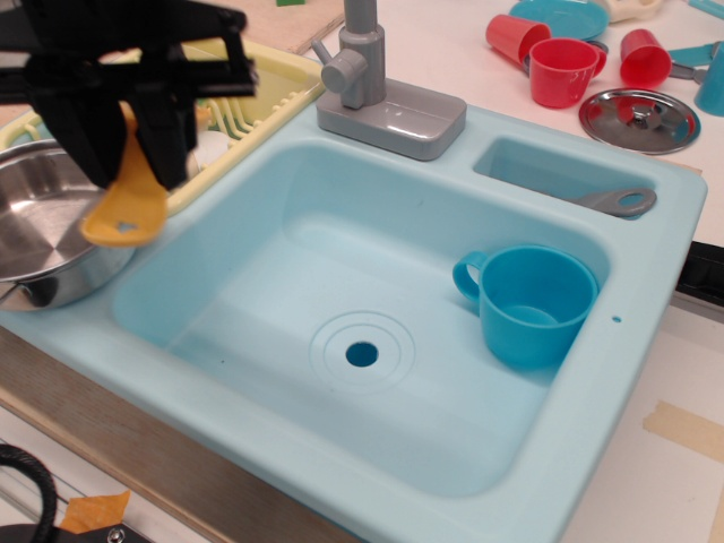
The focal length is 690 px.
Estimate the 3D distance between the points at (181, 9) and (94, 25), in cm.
3.0
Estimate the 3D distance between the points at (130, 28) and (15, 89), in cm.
5.3
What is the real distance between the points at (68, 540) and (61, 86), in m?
0.17
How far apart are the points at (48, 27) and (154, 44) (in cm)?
3.2
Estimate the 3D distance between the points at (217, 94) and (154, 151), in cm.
3.3
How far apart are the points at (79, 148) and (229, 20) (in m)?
0.08
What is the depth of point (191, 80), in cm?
23.8
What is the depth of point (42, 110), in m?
0.24
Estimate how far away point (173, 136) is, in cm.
24.6
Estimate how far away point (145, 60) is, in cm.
23.2
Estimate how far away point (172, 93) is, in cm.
23.4
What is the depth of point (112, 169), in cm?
27.0
